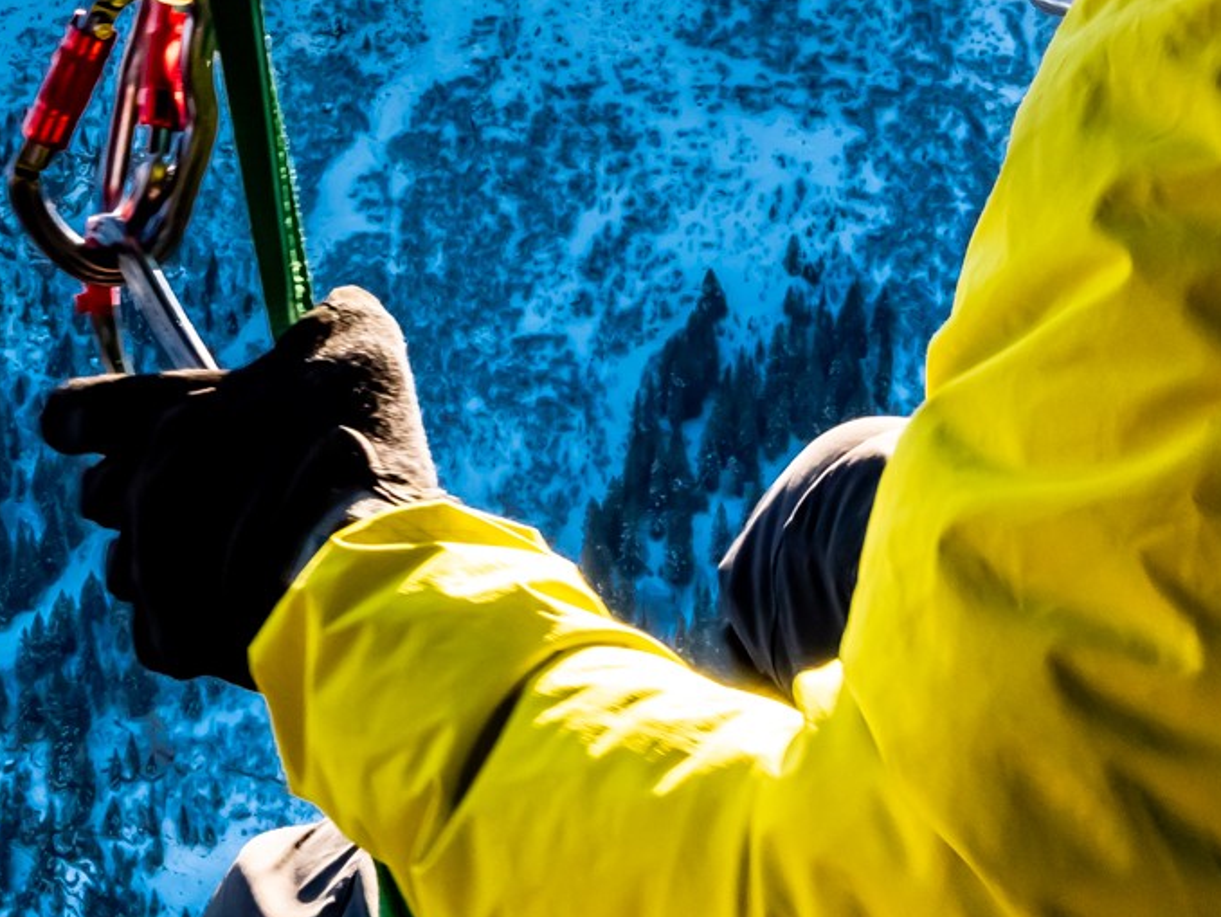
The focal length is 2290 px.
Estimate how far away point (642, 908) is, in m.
0.544
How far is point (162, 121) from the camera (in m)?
0.752
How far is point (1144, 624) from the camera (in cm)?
45.8
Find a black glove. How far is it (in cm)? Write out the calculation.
Position in the image: (242, 476)
Opposite edges: (108, 582), (404, 339)
Size in pixels = √((404 - 108)² + (582 - 339)²) = 383 px
Actual size ≈ 12.4 cm
Depth = focal length × actual size / size in pixels = 2290 × 12.4 / 383 = 74.1 cm
